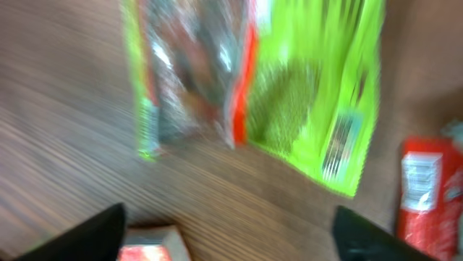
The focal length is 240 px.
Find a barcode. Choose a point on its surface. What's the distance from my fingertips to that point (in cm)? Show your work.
Where the fingertips would meet: pixel (228, 216), depth ≈ 9.5 cm
Barcode: pixel (420, 163), depth ≈ 14.0 cm
Forward = object depth - fingertip depth = 14.0 - 9.5 = 4.5 cm
Right of the fingertips ≈ 11.5 cm
Down from the fingertips ≈ -1.5 cm
Total distance = √(forward² + right² + down²) = √(4.5² + 11.5² + (-1.5)²) = 12.4 cm
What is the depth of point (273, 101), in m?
0.16
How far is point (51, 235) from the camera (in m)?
0.27
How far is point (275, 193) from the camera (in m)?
0.17
